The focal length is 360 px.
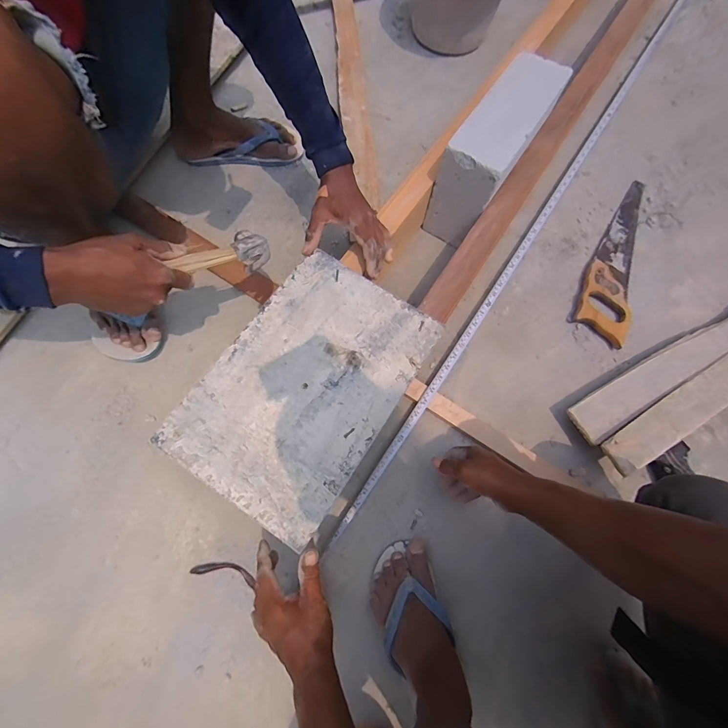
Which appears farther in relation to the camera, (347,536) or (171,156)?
(171,156)

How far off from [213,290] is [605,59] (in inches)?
37.06

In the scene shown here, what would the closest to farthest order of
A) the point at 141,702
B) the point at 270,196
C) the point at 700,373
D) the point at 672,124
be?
the point at 141,702, the point at 700,373, the point at 270,196, the point at 672,124

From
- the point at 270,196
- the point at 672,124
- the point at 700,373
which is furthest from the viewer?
the point at 672,124

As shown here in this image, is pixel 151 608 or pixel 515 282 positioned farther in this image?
pixel 515 282

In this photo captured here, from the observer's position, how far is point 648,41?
956mm

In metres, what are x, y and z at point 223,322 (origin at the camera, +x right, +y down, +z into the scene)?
(-0.265, -0.079, 0.669)

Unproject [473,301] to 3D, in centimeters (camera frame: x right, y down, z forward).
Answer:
(21.6, -12.3, 69.9)

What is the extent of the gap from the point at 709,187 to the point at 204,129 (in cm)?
110.7

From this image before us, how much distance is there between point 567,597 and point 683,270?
2.220 feet

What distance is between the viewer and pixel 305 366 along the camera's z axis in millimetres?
496

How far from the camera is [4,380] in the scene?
62.5cm

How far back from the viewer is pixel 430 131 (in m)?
0.833

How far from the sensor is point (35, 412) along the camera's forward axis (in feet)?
1.995

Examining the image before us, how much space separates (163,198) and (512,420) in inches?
32.53

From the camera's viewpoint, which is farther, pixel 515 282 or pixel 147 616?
pixel 515 282

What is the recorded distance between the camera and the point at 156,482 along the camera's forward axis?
576mm

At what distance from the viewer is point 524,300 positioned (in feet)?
2.306

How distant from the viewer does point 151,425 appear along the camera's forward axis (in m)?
0.599

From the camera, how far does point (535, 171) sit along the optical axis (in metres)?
0.670

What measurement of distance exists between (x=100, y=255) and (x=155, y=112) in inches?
16.02

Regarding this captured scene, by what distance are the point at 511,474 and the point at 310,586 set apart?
0.273 meters

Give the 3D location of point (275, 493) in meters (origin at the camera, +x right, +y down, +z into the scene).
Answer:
(-0.111, 0.162, 0.445)
